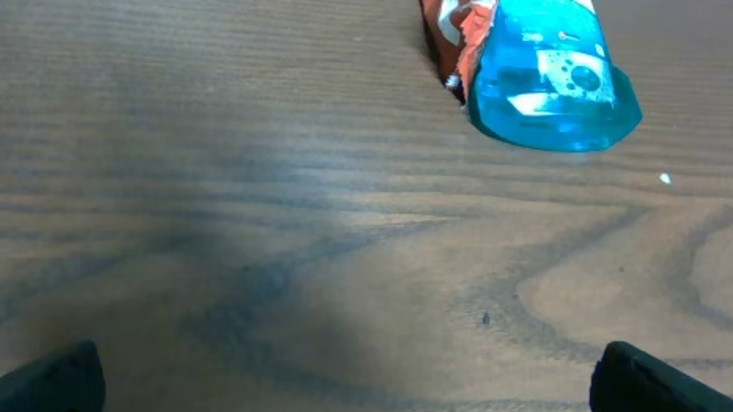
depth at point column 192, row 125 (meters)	0.202
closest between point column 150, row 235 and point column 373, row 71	point column 150, row 235
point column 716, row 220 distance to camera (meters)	0.269
